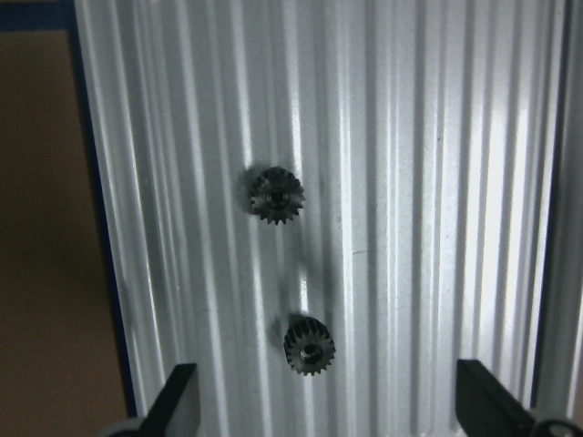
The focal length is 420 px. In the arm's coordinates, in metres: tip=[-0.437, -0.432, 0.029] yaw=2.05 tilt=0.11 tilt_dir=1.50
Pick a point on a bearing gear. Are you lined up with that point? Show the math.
Bearing gear: pixel (308, 343)
Spot straight below the gripper: (315, 341)
Gap right in the picture ~ -0.003 m
Gap up in the picture ~ -0.001 m
Picture right, in the arm's axes = (cos(yaw), sin(yaw)) = (cos(2.05), sin(2.05)) = (-0.461, 0.887)
Picture up, in the arm's axes = (-sin(yaw), cos(yaw)) = (-0.887, -0.461)
Move = gap right * picture right + gap up * picture up = -0.003 * (-0.461, 0.887) + (-0.001) * (-0.887, -0.461) = (0.002, -0.002) m
Target = tip + move = (-0.437, -0.432) + (0.002, -0.002) = (-0.435, -0.434) m
Length of the move = sqrt(0.002**2 + (-0.002)**2) = 0.003 m
Lined up (within 0.02 m)? 0.003 < 0.02, so yes
